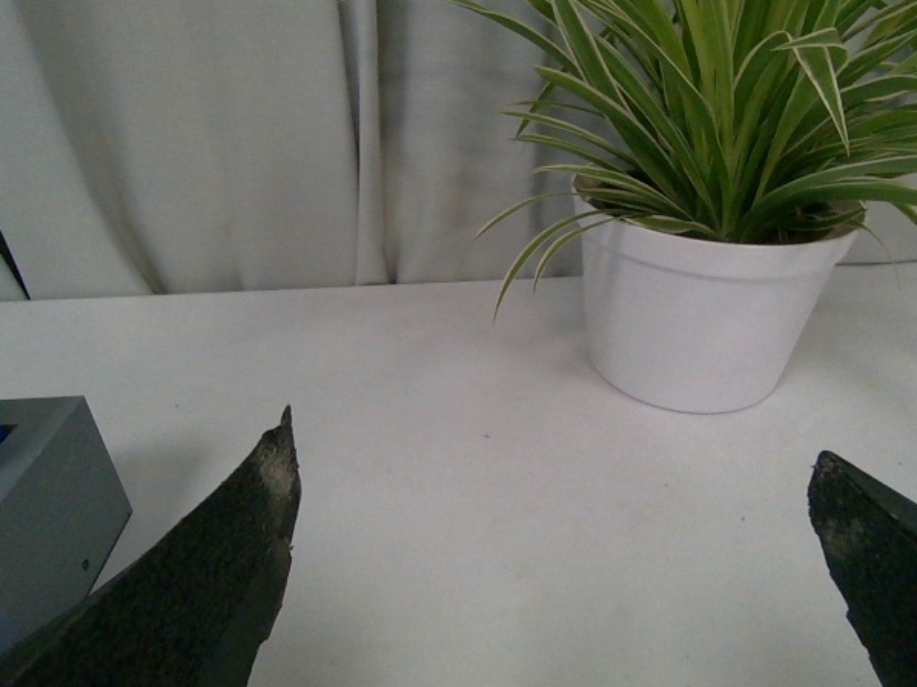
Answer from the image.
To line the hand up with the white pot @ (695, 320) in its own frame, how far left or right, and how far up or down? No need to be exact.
The gripper should go 11 cm right and 11 cm down.
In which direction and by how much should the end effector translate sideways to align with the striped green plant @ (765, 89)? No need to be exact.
13 cm right or so.
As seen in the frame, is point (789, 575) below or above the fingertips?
Point (789, 575) appears below the fingertips in the frame.
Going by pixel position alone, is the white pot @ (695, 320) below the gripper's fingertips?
No.
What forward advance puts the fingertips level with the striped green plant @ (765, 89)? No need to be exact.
About 25 cm.
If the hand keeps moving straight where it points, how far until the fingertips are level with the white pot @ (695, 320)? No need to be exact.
About 24 cm, forward only.
